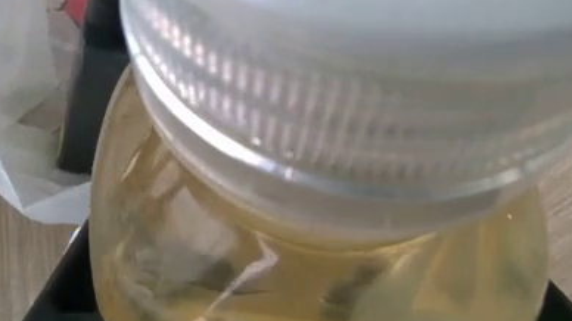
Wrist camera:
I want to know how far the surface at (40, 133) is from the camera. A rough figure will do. 29 cm.
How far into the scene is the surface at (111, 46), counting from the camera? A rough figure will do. 24 cm.
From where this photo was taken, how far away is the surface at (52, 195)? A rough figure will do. 23 cm.
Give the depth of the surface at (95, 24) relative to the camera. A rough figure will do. 24 cm.
